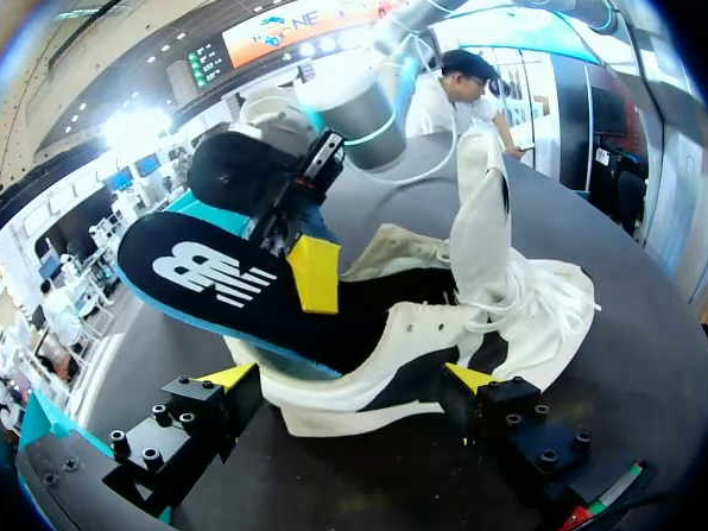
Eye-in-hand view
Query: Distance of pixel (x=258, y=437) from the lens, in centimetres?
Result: I'd estimate 17.3 cm.
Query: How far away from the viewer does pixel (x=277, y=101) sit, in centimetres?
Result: About 23.4 cm.
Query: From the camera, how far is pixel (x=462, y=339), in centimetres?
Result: Roughly 11.8 cm.
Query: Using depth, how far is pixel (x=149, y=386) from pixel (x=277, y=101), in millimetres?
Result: I get 419 mm.
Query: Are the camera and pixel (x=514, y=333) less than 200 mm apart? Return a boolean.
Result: True
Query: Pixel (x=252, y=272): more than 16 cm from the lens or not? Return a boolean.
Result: False
